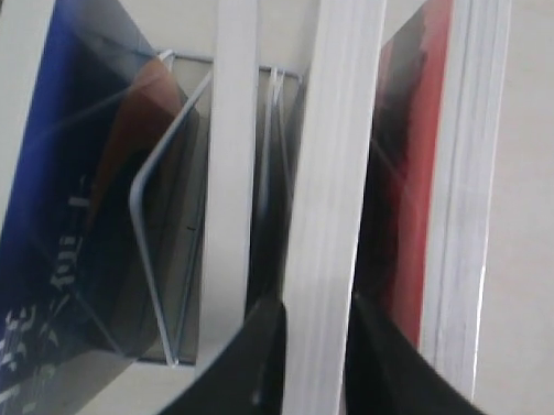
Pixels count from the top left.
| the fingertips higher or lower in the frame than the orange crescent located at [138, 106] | lower |
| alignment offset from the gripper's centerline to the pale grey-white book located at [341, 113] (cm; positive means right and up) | [0.6, 4.2] |
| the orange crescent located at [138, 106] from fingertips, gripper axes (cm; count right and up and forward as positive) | [-7.0, 2.8, 11.0] |
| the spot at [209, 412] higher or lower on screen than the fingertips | lower |
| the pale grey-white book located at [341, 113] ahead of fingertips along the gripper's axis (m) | 0.035 |
